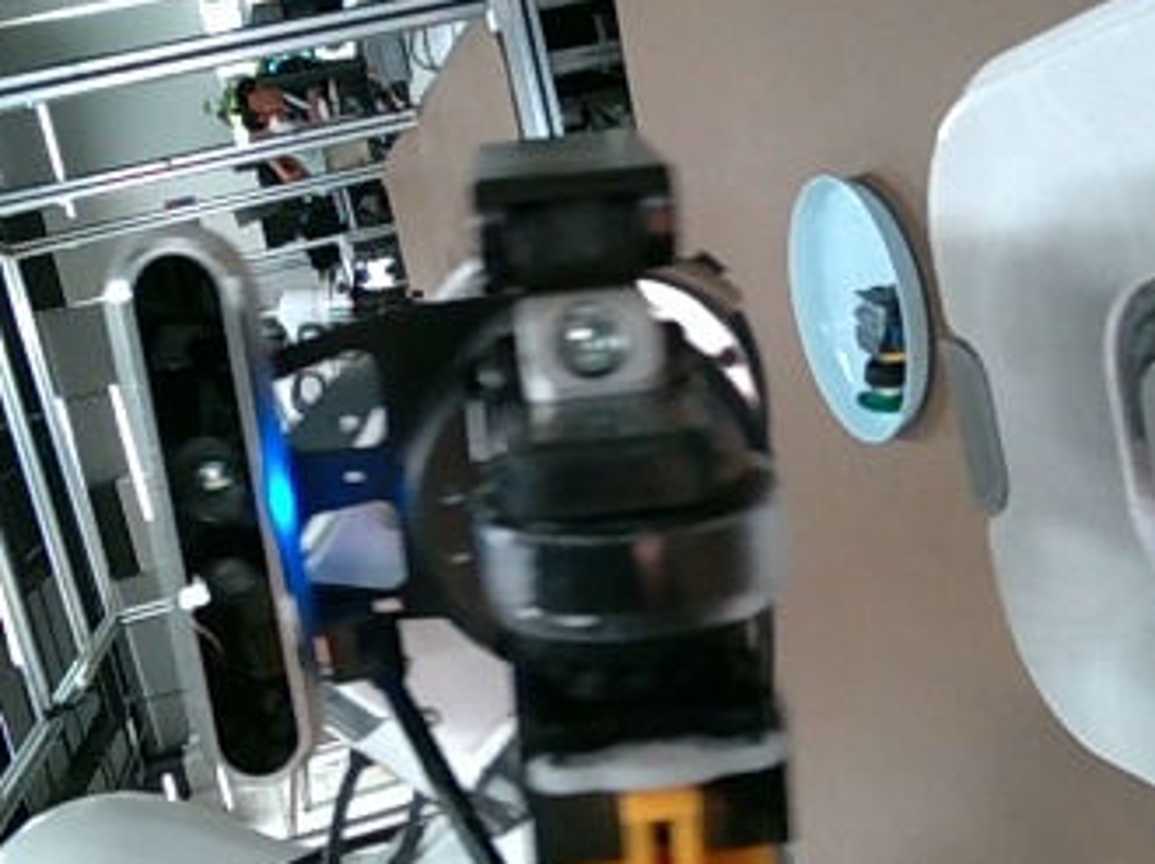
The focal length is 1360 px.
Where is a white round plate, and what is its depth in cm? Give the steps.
Pixel: (845, 246)
Opposite edges: (827, 175), (892, 436)
Apparent span = √((892 − 827)² + (436 − 175)²) = 269 px
True span ≈ 18.0 cm
Depth = focal length × true span / apparent span = 1360 × 18.0 / 269 = 91.0 cm
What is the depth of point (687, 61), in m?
1.154
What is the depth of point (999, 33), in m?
0.679
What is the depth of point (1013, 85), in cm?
40.8
